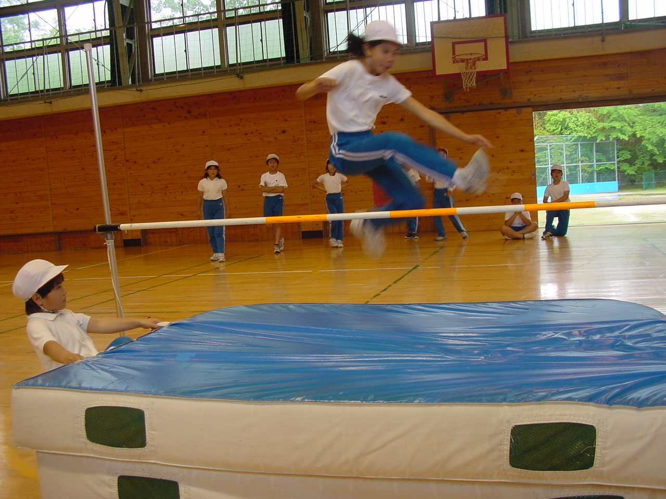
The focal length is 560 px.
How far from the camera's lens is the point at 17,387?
5.97 ft

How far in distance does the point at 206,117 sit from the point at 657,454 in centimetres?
1024

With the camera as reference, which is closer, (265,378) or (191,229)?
(265,378)

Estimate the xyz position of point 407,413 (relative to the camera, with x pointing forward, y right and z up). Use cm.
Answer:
(152, 20, -44)

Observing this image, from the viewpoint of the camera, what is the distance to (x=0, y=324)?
460 cm

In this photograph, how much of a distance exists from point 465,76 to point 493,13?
1314mm

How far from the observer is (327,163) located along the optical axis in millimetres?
8930

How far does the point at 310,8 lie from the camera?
10.1m

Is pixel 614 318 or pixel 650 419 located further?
pixel 614 318

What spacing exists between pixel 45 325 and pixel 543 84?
29.2 feet

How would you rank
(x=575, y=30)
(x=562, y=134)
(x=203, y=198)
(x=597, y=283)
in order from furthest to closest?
(x=562, y=134)
(x=575, y=30)
(x=203, y=198)
(x=597, y=283)

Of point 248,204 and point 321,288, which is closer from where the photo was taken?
point 321,288

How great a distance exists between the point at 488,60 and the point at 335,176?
118 inches

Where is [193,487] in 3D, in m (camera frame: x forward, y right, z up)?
(1.70, -0.42, -0.72)

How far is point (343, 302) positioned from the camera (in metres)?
4.34

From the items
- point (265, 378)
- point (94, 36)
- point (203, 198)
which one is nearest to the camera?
point (265, 378)

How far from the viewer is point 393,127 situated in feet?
32.2

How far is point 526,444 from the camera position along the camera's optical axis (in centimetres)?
146

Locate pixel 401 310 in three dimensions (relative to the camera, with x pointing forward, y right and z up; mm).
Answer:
(3078, 374, -332)

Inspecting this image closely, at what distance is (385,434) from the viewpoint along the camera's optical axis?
153 cm

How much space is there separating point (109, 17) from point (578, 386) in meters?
11.8

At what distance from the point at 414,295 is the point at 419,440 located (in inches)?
117

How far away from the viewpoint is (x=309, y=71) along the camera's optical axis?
31.1 feet
